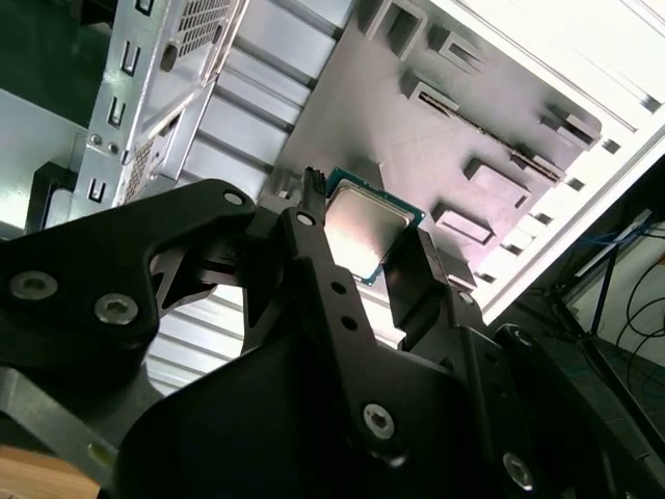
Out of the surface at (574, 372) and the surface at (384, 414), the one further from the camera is the surface at (574, 372).
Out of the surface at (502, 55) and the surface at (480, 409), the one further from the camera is the surface at (502, 55).
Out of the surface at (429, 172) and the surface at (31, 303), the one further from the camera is the surface at (429, 172).
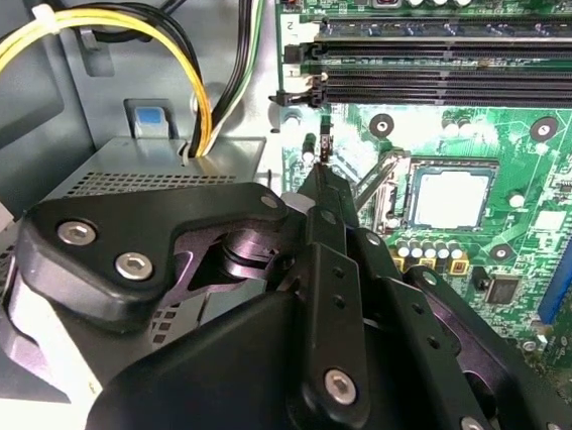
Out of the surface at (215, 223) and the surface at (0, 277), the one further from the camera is the surface at (0, 277).
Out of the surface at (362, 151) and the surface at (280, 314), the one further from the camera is the surface at (362, 151).
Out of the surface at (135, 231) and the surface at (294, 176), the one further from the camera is the surface at (294, 176).
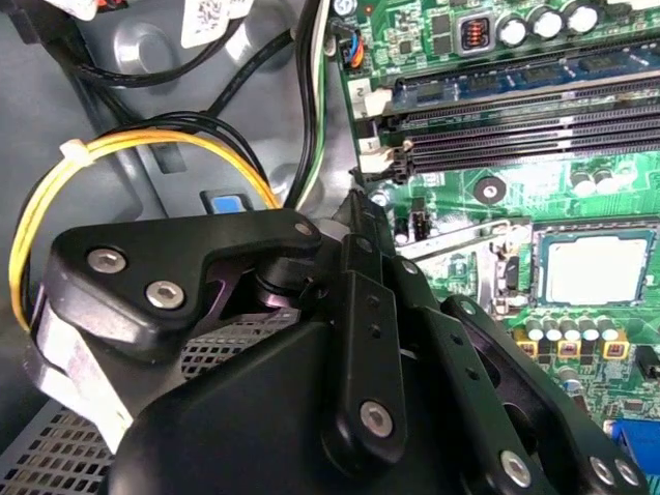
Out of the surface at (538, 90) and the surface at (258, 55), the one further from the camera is the surface at (258, 55).
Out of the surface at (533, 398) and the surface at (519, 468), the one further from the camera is the surface at (533, 398).
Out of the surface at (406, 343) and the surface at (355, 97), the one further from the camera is the surface at (355, 97).
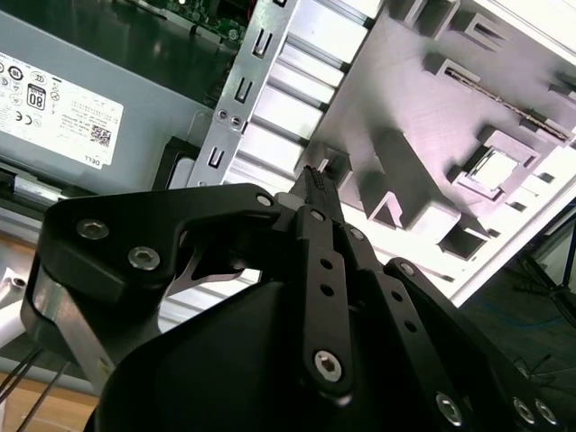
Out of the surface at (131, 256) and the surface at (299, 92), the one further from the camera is the surface at (299, 92).
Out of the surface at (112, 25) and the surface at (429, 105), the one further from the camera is the surface at (429, 105).
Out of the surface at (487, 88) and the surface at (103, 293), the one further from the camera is the surface at (487, 88).
